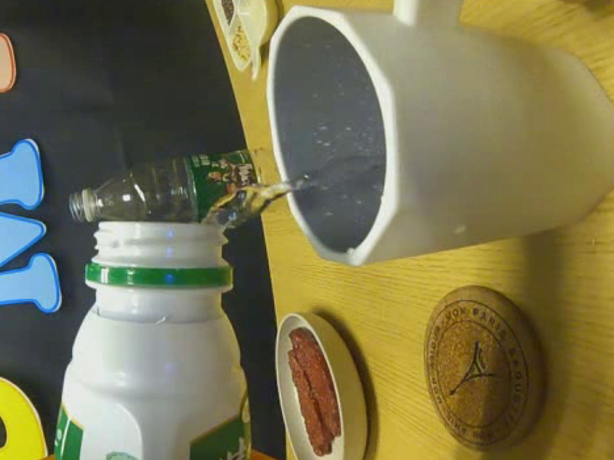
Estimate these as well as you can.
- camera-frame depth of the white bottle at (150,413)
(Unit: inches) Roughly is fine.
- 3 in.
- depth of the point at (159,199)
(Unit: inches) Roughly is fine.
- 14 in.
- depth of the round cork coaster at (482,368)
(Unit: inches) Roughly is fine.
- 9 in.
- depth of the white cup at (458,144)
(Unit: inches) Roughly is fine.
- 4 in.
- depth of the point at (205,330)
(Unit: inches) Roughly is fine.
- 4 in.
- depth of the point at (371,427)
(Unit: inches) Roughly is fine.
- 14 in.
